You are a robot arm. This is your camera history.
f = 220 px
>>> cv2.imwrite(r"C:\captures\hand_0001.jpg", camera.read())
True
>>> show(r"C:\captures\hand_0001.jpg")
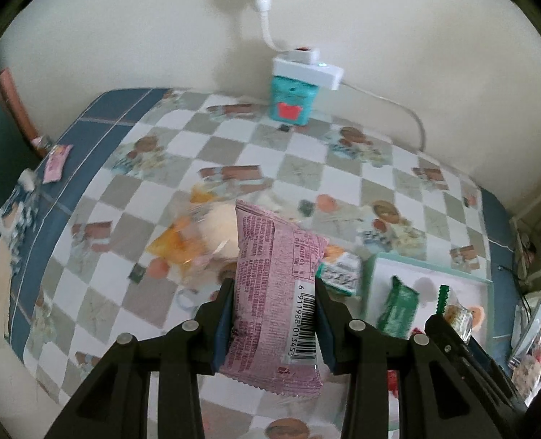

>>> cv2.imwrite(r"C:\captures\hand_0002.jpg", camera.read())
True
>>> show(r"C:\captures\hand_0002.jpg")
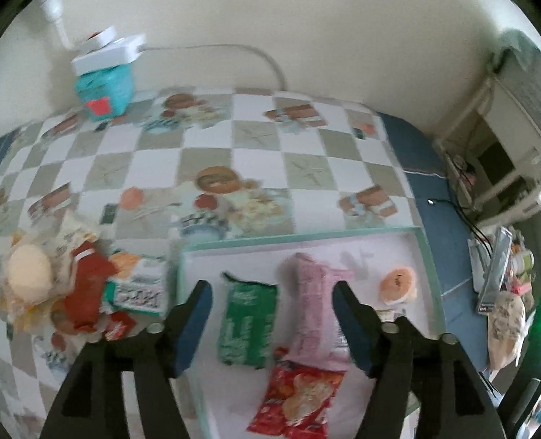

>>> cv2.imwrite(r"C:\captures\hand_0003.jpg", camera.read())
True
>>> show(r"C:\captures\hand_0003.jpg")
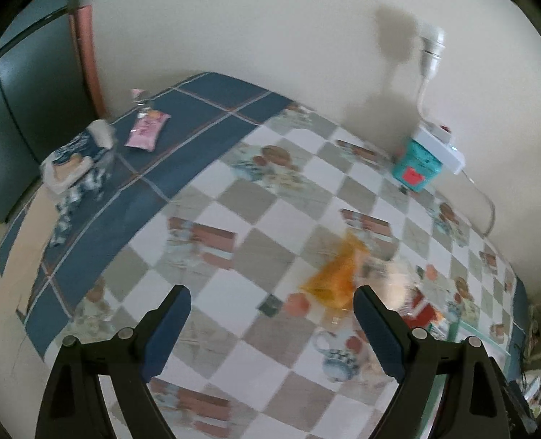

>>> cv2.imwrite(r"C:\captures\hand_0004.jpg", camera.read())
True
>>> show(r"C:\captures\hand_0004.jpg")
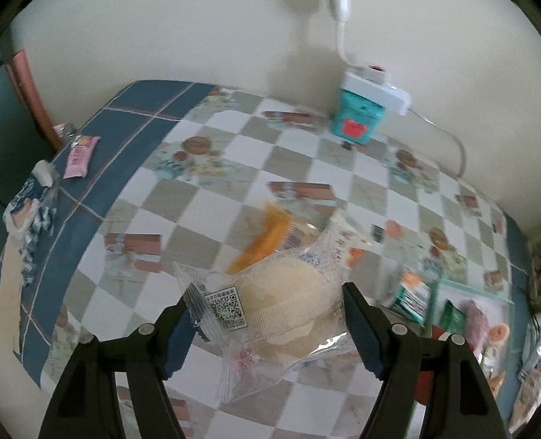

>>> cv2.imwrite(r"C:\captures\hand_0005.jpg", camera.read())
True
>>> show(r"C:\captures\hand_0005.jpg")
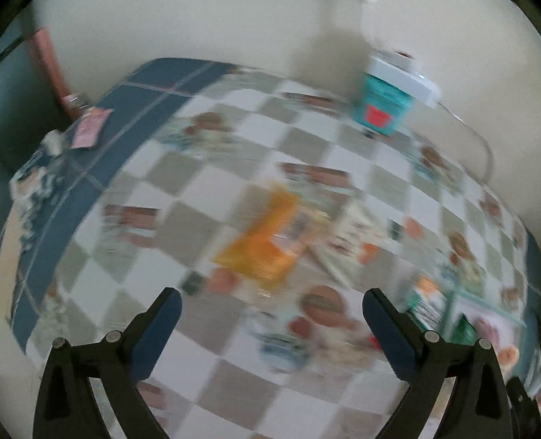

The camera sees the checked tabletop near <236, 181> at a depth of 25.8 cm.
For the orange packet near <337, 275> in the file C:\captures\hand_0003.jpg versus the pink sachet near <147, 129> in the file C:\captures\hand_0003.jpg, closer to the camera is the orange packet.
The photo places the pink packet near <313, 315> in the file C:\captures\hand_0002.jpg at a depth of 16.8 cm.
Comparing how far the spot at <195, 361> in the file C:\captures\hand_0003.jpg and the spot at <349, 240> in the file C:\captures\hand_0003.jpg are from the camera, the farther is the spot at <349, 240> in the file C:\captures\hand_0003.jpg.
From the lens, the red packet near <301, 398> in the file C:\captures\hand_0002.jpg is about 12.9 cm away.
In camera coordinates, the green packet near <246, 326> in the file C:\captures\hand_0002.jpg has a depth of 16.0 cm.
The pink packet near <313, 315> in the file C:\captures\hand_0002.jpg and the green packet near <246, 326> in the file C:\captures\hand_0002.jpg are 5.5 cm apart.
